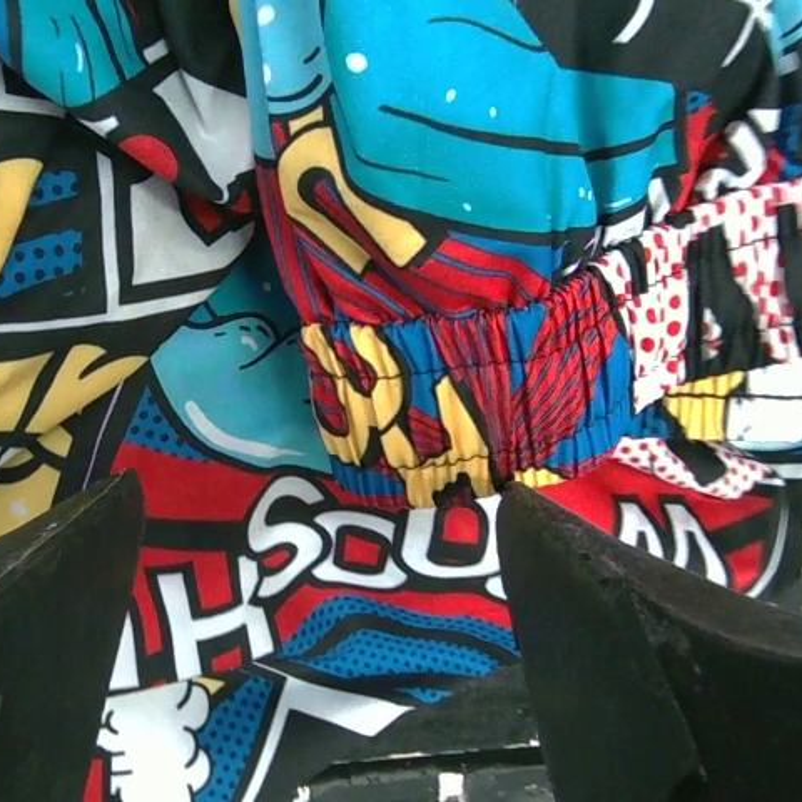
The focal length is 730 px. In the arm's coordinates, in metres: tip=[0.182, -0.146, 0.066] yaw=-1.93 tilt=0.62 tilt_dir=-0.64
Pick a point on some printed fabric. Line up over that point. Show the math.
Printed fabric: at (340, 259)
Where the gripper would land: (288, 440)
Offset right in the image ≈ 0.003 m
Offset up in the image ≈ 0.048 m
Image right, in the arm's axes = (cos(yaw), sin(yaw)) = (cos(-1.93), sin(-1.93)) = (-0.352, -0.936)
Image up, in the arm's axes = (-sin(yaw), cos(yaw)) = (0.936, -0.352)
Move = offset right × image right + offset up × image up = 0.003 × (-0.352, -0.936) + 0.048 × (0.936, -0.352) = (0.044, -0.020) m
Target = tip + move = (0.182, -0.146) + (0.044, -0.020) = (0.226, -0.166) m
Distance to move = √(0.044² + (-0.020)²) = 0.048 m
Lined up to begin with (within 0.02 m)? 0.048 ≥ 0.02, so no
